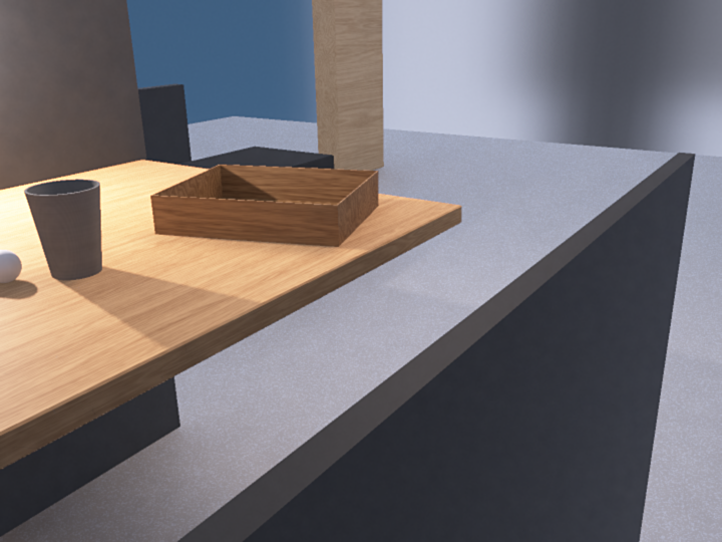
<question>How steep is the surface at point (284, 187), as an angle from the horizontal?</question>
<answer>approximately 90°</answer>
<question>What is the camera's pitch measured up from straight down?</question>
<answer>approximately 70°</answer>
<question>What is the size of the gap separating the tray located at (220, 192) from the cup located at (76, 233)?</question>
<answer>approximately 123 millimeters</answer>
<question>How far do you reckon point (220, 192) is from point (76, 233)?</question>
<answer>approximately 387 millimeters</answer>
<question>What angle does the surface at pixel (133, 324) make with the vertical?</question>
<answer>approximately 90°</answer>
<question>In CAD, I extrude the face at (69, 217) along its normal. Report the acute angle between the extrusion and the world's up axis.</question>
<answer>approximately 83°</answer>
